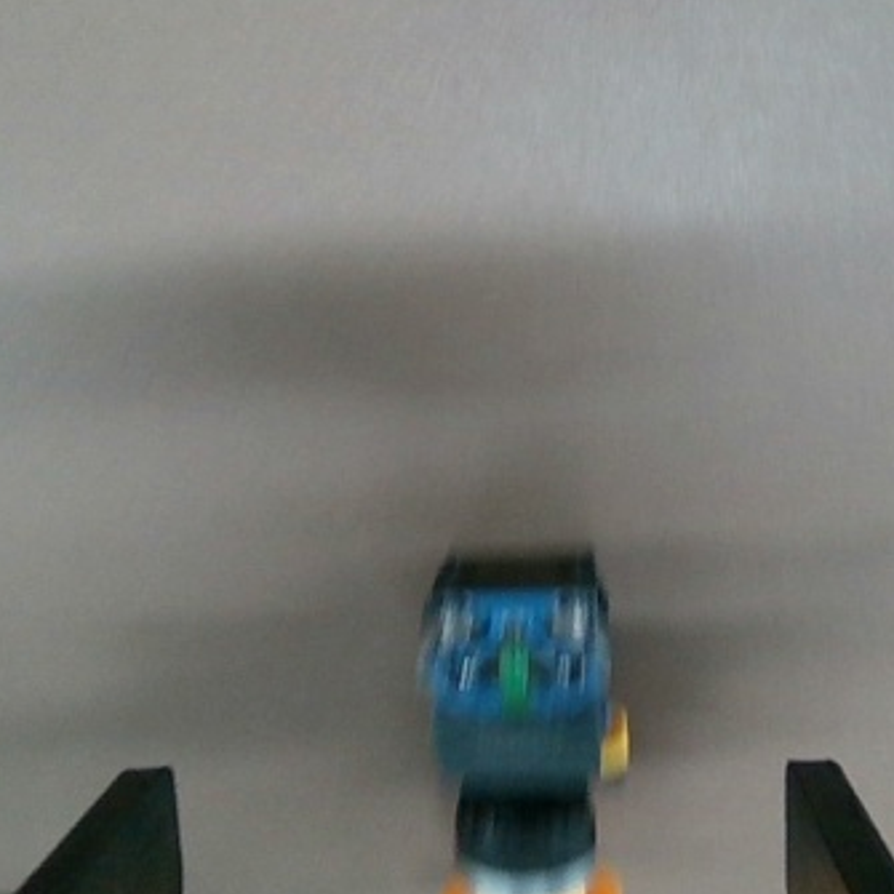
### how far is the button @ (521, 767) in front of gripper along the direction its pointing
35 mm.

